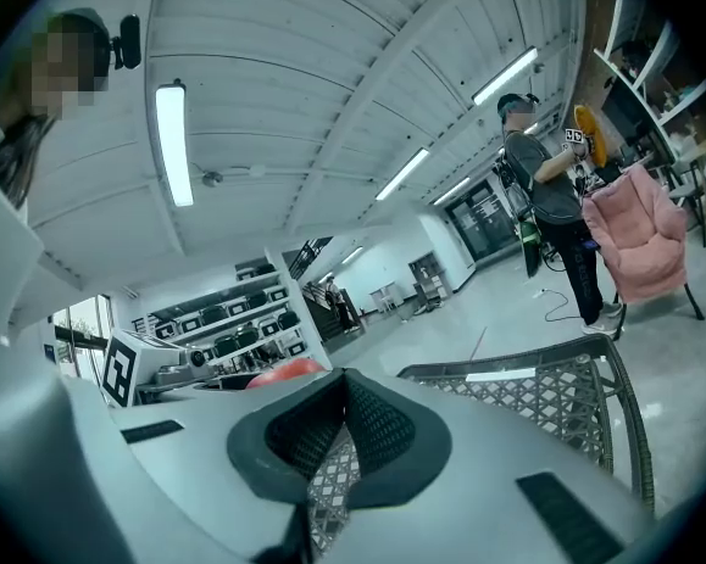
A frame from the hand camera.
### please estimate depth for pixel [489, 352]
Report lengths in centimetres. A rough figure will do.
It's roughly 148 centimetres from the lens.

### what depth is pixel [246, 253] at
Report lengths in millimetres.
Maybe 3238 millimetres.

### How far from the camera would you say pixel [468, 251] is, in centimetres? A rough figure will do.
Depth: 543 centimetres.

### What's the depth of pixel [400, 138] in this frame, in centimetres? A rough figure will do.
Looks like 250 centimetres.

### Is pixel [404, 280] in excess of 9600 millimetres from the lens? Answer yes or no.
No.

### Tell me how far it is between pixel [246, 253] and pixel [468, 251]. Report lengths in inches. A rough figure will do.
They're about 246 inches apart.

